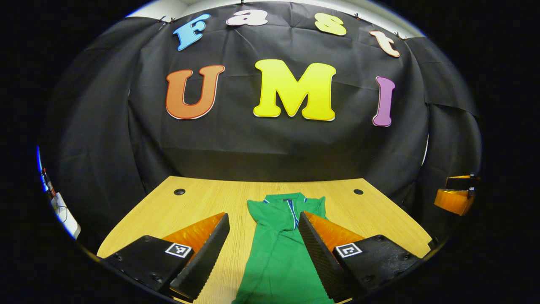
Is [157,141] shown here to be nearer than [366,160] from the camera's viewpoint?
Yes

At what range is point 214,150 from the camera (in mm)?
525

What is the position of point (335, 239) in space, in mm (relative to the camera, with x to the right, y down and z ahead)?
(52, 77, 78)

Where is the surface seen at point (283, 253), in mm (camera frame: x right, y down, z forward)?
(34, 292, 259)

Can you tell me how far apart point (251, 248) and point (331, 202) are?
371 mm

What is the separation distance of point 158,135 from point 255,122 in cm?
46.1

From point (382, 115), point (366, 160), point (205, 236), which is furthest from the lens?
point (366, 160)

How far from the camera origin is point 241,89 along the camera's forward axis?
445mm

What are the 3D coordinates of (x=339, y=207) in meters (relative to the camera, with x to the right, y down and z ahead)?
(0.277, 0.243, 0.446)

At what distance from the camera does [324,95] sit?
18.31 inches

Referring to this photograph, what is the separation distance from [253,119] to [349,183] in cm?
60.0

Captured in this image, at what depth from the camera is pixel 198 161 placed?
1.769 ft

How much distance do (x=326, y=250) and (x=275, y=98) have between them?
0.511 metres

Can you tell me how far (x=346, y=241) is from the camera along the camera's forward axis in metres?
0.071

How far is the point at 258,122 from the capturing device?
49.6cm

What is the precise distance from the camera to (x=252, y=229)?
1.126 feet

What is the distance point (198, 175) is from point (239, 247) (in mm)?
433

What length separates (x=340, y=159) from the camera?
1.915 ft

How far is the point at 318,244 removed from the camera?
3.01 inches

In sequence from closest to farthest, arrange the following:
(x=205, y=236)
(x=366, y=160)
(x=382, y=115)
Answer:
(x=205, y=236) < (x=382, y=115) < (x=366, y=160)

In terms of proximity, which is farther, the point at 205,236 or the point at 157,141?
the point at 157,141

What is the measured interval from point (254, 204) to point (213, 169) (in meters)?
0.261
